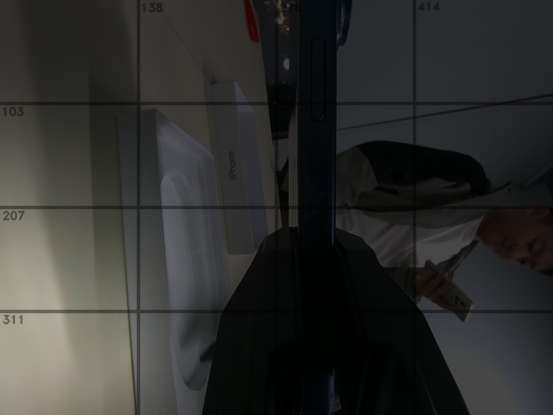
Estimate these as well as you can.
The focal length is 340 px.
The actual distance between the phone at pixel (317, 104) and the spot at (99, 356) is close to 131 millimeters.
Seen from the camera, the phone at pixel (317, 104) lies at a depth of 79 millimeters.
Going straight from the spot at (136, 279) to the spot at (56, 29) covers 115 millimeters.
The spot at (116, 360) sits 146 millimeters from the camera.
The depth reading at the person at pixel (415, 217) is 895 millimeters.
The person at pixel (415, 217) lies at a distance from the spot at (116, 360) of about 865 millimeters.
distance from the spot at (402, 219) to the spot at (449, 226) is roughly 134 millimeters
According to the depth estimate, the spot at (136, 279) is 168 millimeters from the camera.
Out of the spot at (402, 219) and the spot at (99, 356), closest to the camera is the spot at (99, 356).
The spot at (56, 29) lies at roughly 137 millimeters from the camera.
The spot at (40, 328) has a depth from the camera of 111 millimeters.
